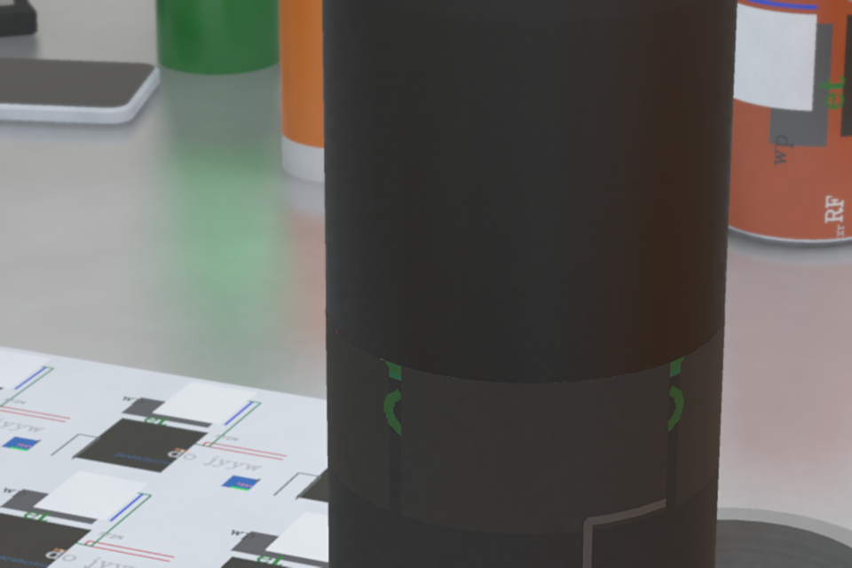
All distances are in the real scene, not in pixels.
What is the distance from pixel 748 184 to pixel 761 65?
0.160ft

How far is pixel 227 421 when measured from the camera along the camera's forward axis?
96.2cm

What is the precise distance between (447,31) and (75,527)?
35.7cm

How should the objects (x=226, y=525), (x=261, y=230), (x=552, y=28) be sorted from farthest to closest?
(x=261, y=230), (x=226, y=525), (x=552, y=28)

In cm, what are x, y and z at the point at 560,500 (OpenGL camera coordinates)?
(2.8, -4.5, -60.4)

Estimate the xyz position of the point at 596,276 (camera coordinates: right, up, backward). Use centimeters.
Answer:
(3.5, 0.2, -58.8)

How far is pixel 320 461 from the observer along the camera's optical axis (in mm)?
932

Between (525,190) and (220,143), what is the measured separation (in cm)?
67.5

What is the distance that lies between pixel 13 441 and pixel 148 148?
311 millimetres

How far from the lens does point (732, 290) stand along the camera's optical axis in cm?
107.8

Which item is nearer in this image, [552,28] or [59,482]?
[552,28]

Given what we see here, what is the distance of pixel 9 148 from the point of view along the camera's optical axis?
1237mm

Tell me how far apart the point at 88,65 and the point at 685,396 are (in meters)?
0.755

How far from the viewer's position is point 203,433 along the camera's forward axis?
953mm

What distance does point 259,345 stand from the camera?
1.026 metres

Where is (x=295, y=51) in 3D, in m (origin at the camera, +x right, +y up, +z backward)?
(-0.053, 0.096, -1.181)

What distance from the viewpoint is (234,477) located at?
92.0 cm

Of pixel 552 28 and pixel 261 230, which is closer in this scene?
pixel 552 28

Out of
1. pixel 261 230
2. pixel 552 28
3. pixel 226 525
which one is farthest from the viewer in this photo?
pixel 261 230

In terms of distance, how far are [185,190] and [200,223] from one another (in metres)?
0.041

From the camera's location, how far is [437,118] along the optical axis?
0.578m

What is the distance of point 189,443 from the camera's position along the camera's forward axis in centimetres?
94.5
